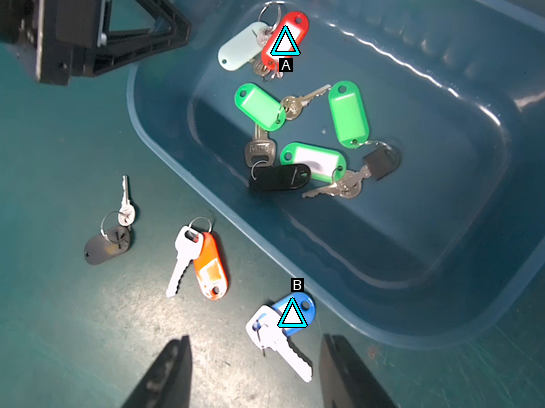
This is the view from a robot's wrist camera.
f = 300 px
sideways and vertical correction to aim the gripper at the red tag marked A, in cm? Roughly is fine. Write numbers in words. two centimetres to the right / eight centimetres up
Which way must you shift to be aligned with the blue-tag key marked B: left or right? right
